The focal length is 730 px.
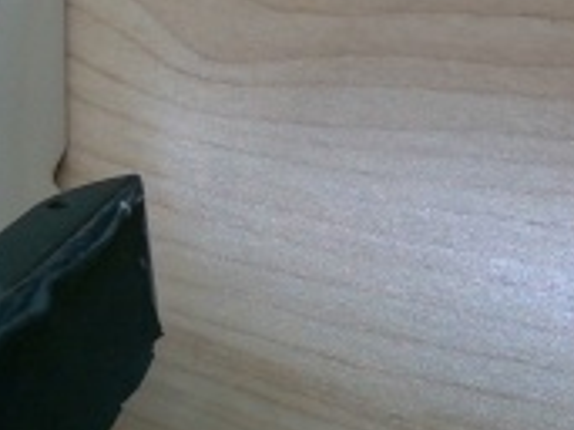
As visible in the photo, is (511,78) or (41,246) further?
(511,78)

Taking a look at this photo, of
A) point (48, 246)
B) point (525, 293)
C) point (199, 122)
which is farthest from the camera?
point (199, 122)

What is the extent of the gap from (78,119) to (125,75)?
0.040 feet

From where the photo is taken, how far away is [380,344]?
0.115 metres

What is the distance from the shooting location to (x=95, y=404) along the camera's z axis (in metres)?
0.077

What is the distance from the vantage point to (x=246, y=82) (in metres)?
0.141

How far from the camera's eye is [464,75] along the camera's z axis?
0.420ft

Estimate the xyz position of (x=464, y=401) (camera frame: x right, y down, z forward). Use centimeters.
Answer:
(2.7, 2.8, 10.8)

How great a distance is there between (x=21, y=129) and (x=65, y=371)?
7.0 centimetres

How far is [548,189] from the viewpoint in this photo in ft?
0.380

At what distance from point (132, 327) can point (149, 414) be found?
0.043 metres

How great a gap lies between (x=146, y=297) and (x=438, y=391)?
0.158 feet

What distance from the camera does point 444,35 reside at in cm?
13.2

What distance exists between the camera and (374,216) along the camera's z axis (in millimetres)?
123

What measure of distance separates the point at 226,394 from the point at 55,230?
0.171 ft

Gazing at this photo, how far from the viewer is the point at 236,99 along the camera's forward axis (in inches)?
5.51

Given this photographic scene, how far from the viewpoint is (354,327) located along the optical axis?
0.117 meters

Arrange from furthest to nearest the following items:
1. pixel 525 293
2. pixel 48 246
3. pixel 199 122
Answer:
pixel 199 122 → pixel 525 293 → pixel 48 246

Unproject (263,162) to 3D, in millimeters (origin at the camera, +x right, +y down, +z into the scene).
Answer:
(-4, -9, 133)

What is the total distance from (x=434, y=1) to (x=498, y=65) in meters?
0.019

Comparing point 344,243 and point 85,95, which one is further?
point 85,95

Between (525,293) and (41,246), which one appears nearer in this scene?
(41,246)

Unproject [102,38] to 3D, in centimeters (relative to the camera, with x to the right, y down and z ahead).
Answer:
(-3.6, -3.6, 15.5)
